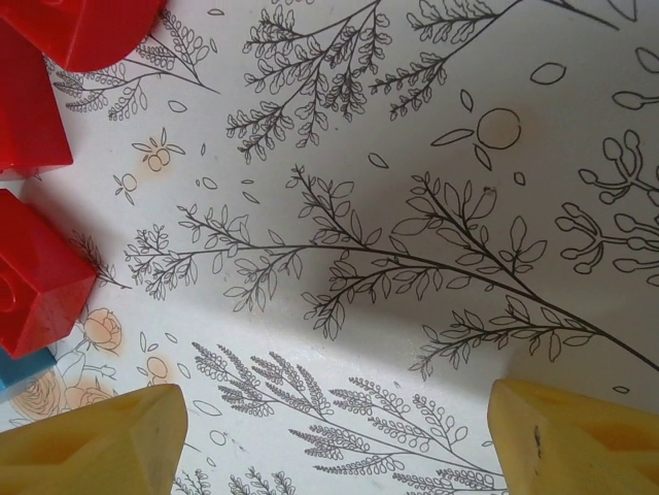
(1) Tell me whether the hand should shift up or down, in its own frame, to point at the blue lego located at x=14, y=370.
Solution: Down.
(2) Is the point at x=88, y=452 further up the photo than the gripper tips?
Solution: No.
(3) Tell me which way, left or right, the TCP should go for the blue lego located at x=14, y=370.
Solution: Left.
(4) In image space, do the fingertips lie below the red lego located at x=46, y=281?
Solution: Yes.
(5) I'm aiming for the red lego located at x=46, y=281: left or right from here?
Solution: Left.
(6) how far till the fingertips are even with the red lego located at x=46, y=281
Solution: Roughly 3.7 centimeters.
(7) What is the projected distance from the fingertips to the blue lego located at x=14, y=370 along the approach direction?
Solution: Roughly 4.6 centimeters.
